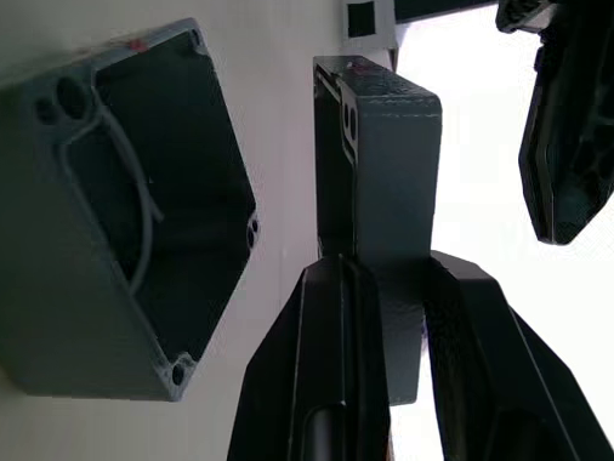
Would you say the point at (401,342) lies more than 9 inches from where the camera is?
No.
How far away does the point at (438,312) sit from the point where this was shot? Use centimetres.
That's 8.5 centimetres.
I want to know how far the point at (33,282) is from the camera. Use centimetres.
It's about 9.2 centimetres away.
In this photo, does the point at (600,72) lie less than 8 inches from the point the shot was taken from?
Yes.
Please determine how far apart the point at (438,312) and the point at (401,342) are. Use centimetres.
Looks like 1.7 centimetres.
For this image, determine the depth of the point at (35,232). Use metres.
Maybe 0.086 metres.
